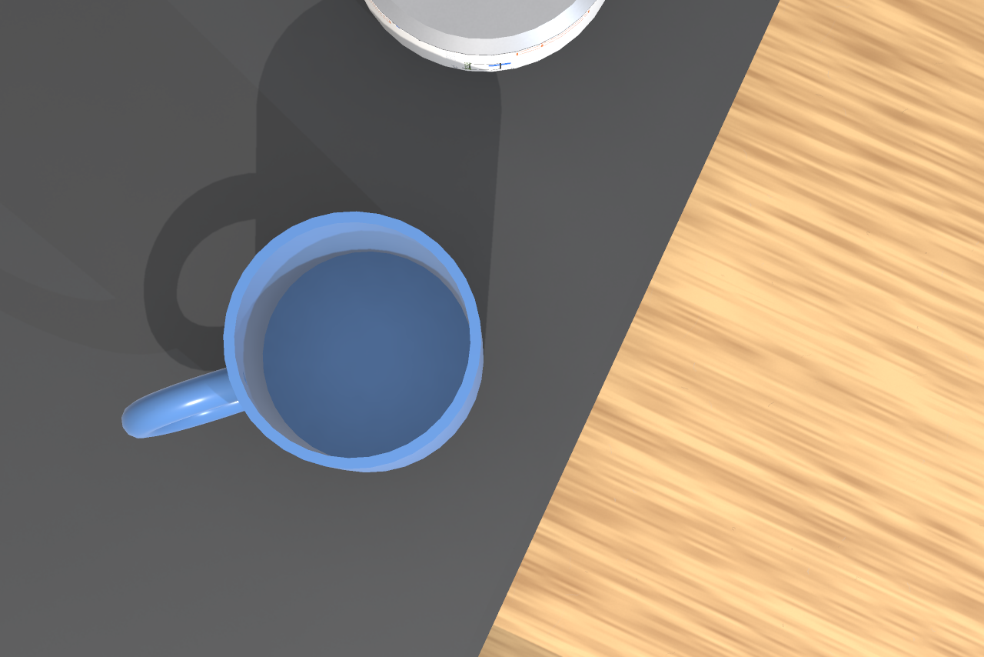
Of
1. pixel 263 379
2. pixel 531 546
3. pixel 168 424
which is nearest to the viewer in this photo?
pixel 168 424

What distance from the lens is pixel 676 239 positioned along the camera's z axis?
1146 millimetres

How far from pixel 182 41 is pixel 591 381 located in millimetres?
166

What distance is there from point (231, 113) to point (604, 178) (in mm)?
118

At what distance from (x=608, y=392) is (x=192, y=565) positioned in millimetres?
468

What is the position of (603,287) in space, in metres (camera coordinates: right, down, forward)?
(0.034, -0.013, 0.705)

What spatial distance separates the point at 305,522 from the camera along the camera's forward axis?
27.57 inches

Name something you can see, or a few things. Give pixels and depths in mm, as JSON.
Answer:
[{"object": "mug", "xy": [340, 348], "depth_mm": 700}]

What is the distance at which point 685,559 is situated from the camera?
113.4 cm

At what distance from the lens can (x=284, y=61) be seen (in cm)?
71.1

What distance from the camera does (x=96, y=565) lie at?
0.700m

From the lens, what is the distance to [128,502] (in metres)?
0.701

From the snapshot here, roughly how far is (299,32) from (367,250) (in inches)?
2.89

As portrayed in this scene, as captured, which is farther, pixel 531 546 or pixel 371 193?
pixel 531 546

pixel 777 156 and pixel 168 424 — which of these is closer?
pixel 168 424

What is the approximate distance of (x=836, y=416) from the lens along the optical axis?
113.9 cm

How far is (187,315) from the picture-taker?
705 mm

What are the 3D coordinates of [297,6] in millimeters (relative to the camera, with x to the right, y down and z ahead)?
(-61, -101, 712)
